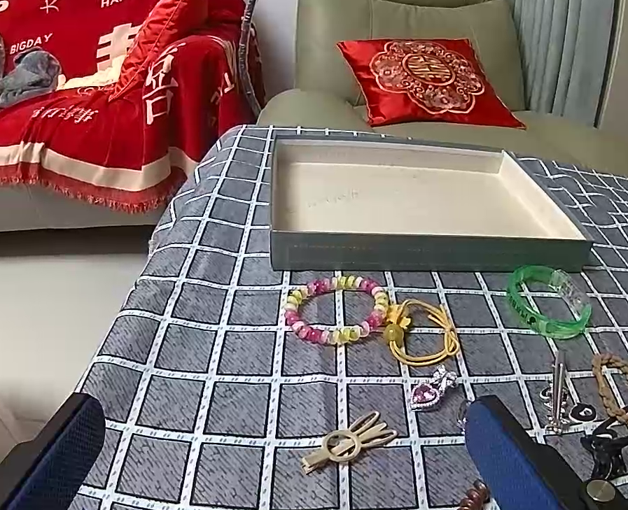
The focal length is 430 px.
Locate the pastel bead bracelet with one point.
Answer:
(336,310)

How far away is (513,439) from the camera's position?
0.272 feet

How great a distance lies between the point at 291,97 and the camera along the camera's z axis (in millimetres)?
954

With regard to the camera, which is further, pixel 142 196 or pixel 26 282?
pixel 26 282

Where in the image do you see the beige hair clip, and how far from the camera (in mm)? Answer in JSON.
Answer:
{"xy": [349, 445], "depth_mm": 210}

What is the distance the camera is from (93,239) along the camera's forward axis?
1309 millimetres

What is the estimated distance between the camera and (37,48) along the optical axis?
4.135 feet

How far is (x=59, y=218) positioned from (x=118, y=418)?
107.6 cm

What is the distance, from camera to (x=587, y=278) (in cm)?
34.9

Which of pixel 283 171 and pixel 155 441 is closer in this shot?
pixel 155 441

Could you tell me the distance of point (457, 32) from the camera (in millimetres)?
1231

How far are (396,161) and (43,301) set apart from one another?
3.501ft

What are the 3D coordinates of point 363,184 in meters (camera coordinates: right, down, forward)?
(0.054, -0.076, 0.460)

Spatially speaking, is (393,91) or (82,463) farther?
(393,91)

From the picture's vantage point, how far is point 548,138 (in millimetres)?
963

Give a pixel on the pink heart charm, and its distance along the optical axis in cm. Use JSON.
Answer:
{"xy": [430, 391], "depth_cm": 23.8}

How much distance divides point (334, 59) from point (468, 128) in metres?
0.488

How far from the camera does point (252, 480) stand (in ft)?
0.635

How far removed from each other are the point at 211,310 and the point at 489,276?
0.737ft

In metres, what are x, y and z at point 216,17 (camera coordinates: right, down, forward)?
(-0.328, -0.841, 1.333)
